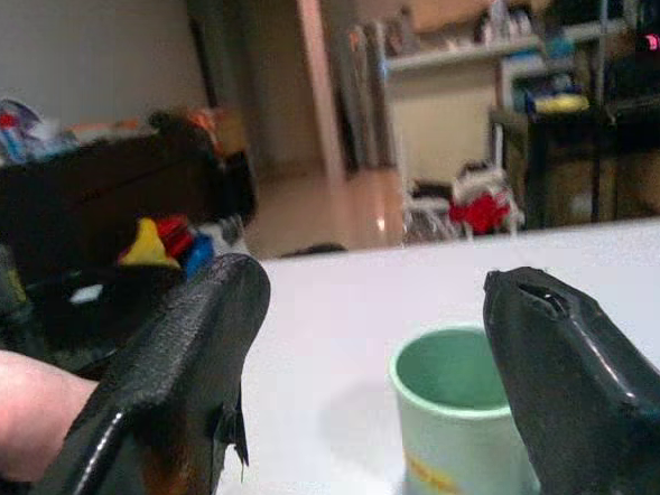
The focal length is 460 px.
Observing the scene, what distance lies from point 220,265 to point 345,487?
25.7 centimetres

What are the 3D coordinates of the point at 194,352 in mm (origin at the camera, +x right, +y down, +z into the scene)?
(-19, 15, 64)

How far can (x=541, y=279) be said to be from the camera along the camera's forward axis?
82 millimetres

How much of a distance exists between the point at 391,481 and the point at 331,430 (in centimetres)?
6.7

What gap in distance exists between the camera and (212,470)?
7.1 centimetres

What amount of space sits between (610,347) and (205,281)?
6.6 centimetres

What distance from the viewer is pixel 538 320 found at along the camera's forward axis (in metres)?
0.075

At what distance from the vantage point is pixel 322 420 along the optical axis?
1.168 ft

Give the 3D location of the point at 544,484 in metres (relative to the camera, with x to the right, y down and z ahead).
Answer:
(0.036, 0.040, 0.076)

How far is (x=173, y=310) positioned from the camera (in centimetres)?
7.2

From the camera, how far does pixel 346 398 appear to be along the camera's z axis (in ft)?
1.232

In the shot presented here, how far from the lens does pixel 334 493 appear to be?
0.291 metres

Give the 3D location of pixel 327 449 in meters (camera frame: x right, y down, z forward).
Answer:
(-0.001, 0.147, 0.327)

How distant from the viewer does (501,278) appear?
0.296 ft

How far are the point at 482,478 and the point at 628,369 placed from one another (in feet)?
0.682

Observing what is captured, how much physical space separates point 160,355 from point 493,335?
0.066 metres

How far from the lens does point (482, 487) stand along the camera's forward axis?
0.781 feet
